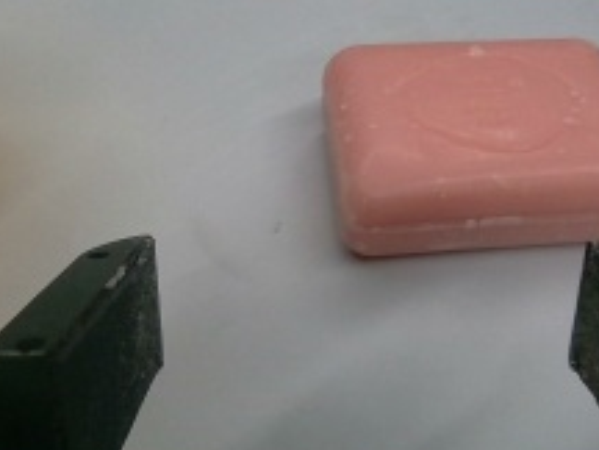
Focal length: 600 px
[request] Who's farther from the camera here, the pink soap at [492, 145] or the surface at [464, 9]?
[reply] It's the surface at [464, 9].
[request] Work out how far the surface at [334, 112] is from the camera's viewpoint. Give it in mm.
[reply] I'd say 148 millimetres.
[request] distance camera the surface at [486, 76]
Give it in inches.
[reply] I'd estimate 5.9 inches.
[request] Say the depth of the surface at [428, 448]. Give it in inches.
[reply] It's about 5.0 inches away.
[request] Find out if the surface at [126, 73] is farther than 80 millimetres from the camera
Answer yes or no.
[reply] Yes.
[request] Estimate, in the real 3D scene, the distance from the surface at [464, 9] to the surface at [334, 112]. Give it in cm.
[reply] Best guess: 9.3 centimetres.
